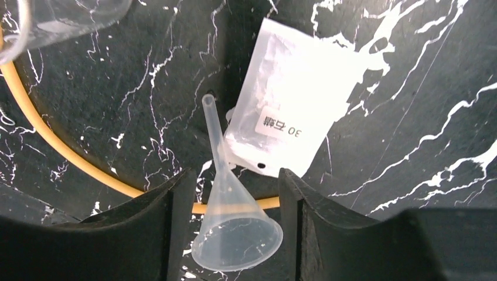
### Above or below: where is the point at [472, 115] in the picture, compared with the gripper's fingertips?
above

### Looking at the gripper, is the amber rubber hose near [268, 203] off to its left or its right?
right

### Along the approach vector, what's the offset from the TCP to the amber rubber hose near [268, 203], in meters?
0.009

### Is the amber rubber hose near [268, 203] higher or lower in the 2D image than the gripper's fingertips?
lower

